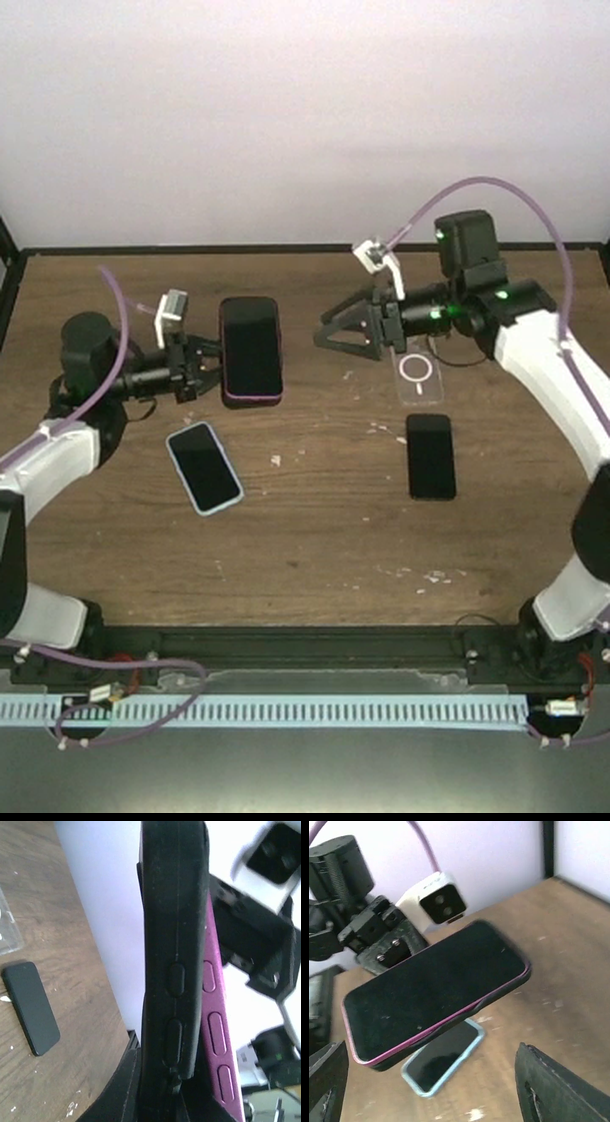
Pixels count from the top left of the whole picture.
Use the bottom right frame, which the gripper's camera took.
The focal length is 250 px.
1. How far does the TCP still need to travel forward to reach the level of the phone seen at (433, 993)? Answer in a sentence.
Along the gripper's pointing direction, the phone seen at (433, 993) lies ahead of the fingertips by 0.092m.
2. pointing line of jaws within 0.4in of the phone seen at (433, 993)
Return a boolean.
False
